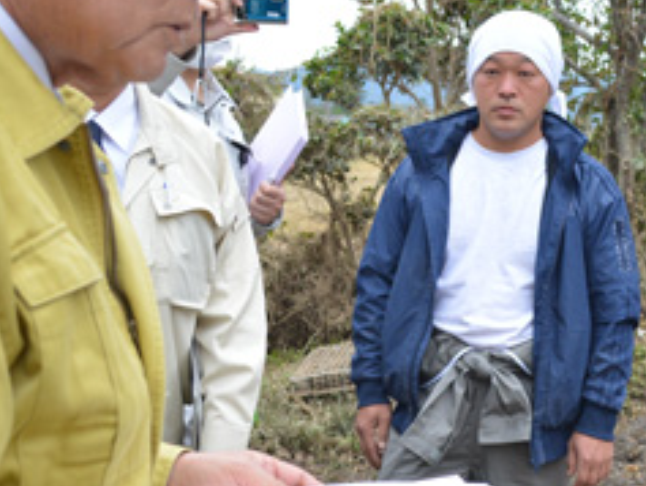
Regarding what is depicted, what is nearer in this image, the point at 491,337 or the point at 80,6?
the point at 80,6

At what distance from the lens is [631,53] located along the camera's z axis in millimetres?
8529

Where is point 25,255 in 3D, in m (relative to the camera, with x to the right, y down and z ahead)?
(-0.30, 0.01, 1.19)

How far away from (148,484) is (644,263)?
25.3 feet

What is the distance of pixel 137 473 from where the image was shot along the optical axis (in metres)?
1.38

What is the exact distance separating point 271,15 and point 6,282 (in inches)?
108

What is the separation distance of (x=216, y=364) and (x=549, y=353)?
1.03 m

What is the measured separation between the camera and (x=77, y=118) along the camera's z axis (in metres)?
1.32

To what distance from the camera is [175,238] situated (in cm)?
294

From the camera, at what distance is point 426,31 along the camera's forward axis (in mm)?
8353

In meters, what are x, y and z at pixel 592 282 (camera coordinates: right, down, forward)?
(0.86, 0.13, 3.51)

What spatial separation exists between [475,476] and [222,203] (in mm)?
1222

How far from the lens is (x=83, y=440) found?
4.09ft

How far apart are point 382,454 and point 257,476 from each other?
2.15 m

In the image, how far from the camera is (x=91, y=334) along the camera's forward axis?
1.24 m

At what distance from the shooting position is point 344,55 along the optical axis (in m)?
8.54

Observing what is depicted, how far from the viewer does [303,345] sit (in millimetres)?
8350

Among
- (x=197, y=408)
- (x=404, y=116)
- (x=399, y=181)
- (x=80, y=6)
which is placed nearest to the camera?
(x=80, y=6)

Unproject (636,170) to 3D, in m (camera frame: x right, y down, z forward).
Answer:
(2.44, -0.57, 8.59)

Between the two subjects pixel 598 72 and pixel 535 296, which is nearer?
pixel 535 296

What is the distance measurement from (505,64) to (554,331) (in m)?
0.86

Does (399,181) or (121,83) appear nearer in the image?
(121,83)

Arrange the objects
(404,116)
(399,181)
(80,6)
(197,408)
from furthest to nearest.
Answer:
1. (404,116)
2. (399,181)
3. (197,408)
4. (80,6)
